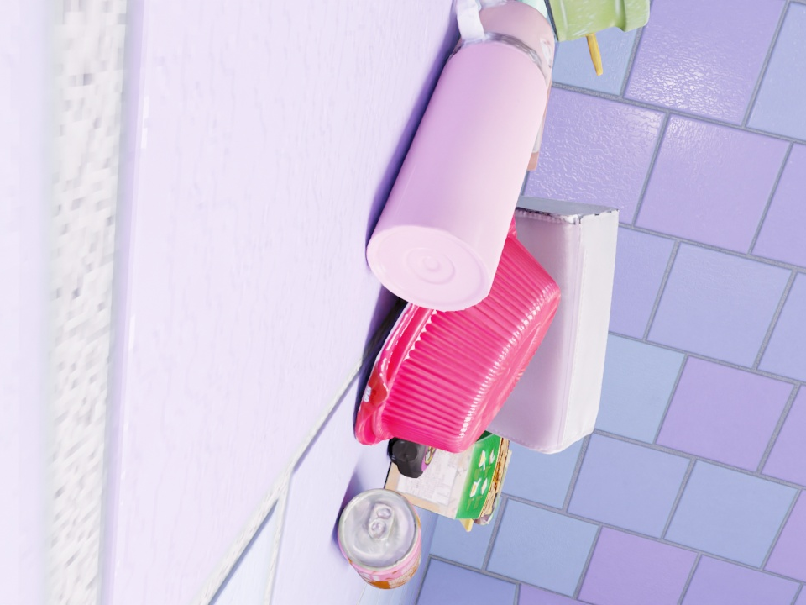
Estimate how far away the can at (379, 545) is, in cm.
58.3
